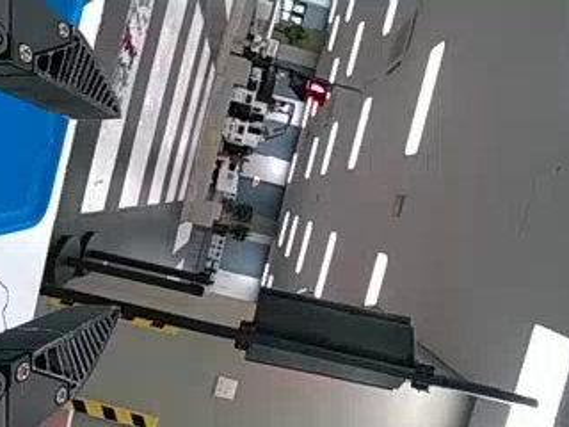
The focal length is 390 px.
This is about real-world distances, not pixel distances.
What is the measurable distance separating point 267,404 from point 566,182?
6.712 feet

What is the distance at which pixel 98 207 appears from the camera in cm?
238.5

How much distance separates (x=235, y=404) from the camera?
221.8cm

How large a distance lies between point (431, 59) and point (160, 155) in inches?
119.49

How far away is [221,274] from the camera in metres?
9.189

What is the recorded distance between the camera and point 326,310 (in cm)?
167.2

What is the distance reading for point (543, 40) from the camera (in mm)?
2622

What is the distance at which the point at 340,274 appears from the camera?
17.228 feet

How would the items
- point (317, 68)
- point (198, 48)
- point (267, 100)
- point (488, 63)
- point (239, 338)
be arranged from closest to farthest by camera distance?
point (239, 338)
point (488, 63)
point (198, 48)
point (267, 100)
point (317, 68)

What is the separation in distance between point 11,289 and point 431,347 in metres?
3.047

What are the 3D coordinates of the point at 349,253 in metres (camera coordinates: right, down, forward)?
(0.840, 0.526, 5.157)

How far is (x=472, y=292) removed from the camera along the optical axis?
2663mm

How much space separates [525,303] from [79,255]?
8.406 feet

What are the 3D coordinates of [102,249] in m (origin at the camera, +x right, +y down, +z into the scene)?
(-1.301, 0.261, 2.647)

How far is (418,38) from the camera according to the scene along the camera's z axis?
479.0 centimetres

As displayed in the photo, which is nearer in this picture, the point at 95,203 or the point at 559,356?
the point at 559,356

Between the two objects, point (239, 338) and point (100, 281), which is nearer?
point (239, 338)

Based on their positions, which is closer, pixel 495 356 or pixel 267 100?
pixel 495 356

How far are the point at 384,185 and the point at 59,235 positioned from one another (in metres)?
3.571

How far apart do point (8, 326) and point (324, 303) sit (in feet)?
4.618

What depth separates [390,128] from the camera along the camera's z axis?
16.049ft

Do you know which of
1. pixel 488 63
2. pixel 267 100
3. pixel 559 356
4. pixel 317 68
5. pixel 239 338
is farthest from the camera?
pixel 317 68

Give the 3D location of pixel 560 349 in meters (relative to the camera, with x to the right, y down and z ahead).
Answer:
(1.304, 0.646, 1.926)
